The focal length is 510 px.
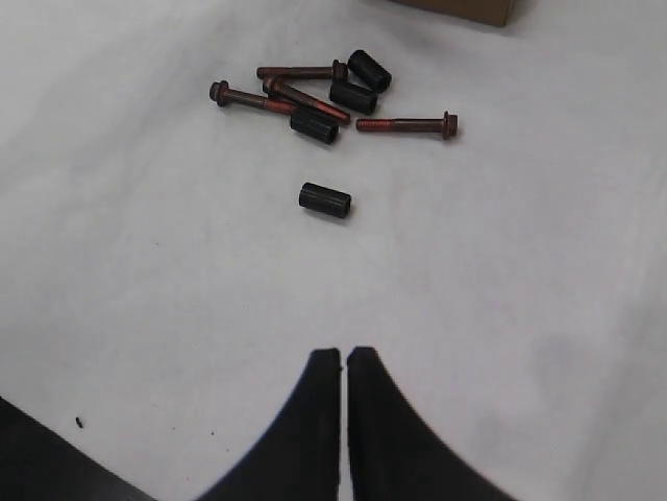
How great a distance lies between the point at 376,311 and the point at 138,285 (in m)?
0.168

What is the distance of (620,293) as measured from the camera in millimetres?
319

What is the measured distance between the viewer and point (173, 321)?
0.347 m

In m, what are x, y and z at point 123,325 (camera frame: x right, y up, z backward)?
(-0.146, -0.066, -0.350)

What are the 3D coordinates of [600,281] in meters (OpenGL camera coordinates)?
(0.164, -0.033, -0.323)

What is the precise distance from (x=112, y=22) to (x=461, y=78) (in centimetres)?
31.4

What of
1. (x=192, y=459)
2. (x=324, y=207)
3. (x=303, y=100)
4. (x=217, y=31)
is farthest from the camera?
(x=217, y=31)

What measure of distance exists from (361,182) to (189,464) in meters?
0.214

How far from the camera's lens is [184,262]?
1.191 feet

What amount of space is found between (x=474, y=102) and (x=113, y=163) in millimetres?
283

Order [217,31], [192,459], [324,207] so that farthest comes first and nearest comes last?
1. [217,31]
2. [324,207]
3. [192,459]

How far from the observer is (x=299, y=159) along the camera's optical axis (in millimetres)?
386

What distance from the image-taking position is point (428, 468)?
0.073 m

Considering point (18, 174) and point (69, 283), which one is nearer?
point (69, 283)

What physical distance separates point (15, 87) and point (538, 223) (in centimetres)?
44.3

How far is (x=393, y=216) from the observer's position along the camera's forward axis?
0.357 meters

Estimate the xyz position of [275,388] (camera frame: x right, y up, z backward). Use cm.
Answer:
(-4.0, -10.0, -32.1)

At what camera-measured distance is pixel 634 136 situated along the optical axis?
0.360 m

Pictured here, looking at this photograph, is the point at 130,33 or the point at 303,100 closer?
the point at 303,100

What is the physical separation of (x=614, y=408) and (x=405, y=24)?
31.7 cm

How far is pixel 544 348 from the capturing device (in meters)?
0.312

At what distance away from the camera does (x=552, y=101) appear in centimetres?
37.8

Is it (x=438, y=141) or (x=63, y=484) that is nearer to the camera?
(x=63, y=484)
